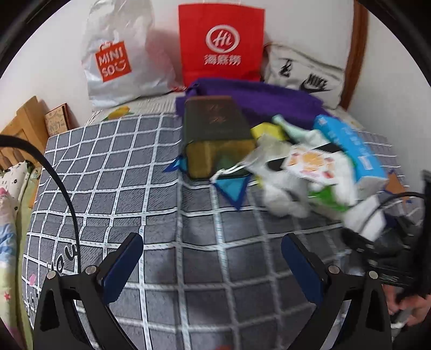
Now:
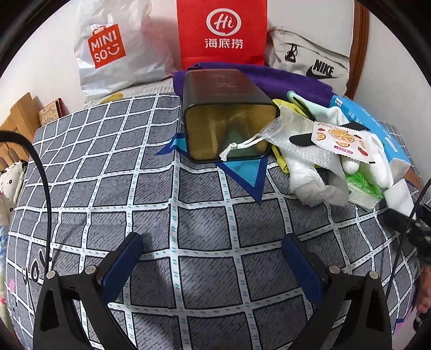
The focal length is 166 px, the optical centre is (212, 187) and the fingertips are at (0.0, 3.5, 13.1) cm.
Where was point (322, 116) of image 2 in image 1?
[302, 139]
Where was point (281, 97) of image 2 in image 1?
[269, 119]
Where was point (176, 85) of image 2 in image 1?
[177, 108]
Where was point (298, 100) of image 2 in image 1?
[282, 124]
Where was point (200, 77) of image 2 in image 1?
[197, 108]
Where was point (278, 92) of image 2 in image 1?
[267, 114]
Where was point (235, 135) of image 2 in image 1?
[224, 159]
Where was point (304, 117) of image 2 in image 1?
[283, 143]
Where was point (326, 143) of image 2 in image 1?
[295, 168]
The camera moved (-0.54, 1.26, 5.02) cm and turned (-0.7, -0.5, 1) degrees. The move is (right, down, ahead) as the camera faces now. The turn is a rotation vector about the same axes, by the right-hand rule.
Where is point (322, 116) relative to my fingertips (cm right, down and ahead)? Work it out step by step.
Match in image 1: (302, 139)
Lens distortion: too large to triangulate
Estimated depth ≈ 16.0 cm
Right of the camera ≈ 13.8 cm
Down from the camera ≈ -8.8 cm
From the fingertips = (right, down, depth) - fingertips = (13.8, -8.8, 16.0) - (0.0, 3.5, 13.1) = (13.8, -12.3, 2.9) cm
Between the fingers? no
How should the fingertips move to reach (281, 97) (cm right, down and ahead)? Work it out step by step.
Match in image 1: (269, 119)
Lens distortion: too large to triangulate
Estimated depth ≈ 21.3 cm
Right of the camera ≈ 10.7 cm
Down from the camera ≈ -13.9 cm
From the fingertips = (right, down, depth) - fingertips = (10.7, -13.9, 21.3) - (0.0, 3.5, 13.1) = (10.7, -17.4, 8.2) cm
Between the fingers? no
